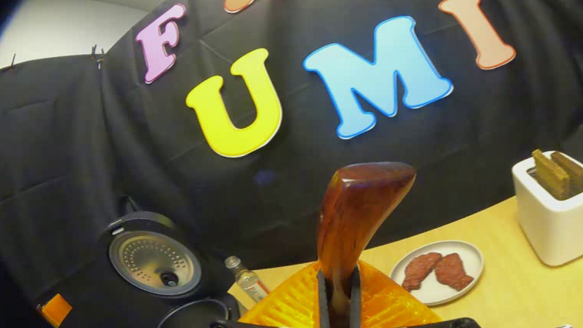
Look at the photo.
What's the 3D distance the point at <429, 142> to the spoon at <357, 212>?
about 65.3cm
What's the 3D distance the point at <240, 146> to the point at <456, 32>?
about 80.1cm
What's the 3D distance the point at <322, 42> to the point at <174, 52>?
about 60.7cm
